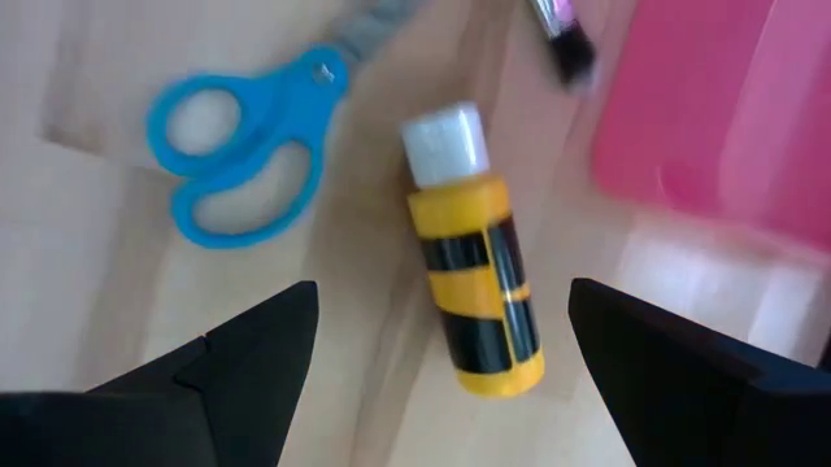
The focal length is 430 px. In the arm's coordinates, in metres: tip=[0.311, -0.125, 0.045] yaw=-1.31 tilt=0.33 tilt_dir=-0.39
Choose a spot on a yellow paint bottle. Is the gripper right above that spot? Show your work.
Yellow paint bottle: at (474, 292)
Going straight down, the gripper lands at: (406, 260)
Gap right in the picture: about 0.017 m
Gap up in the picture: about -0.006 m
Picture right, in the arm's axes = (cos(yaw), sin(yaw)) = (cos(-1.31), sin(-1.31)) = (0.258, -0.966)
Picture up, in the arm's axes = (-sin(yaw), cos(yaw)) = (0.966, 0.258)
Move = gap right * picture right + gap up * picture up = 0.017 * (0.258, -0.966) + (-0.006) * (0.966, 0.258) = (-0.001, -0.018) m
Target = tip + move = (0.311, -0.125) + (-0.001, -0.018) = (0.310, -0.143) m
Distance to move = sqrt((-0.001)^2 + (-0.018)^2) = 0.018 m
Lined up (within 0.02 m)? 0.018 < 0.02, so yes
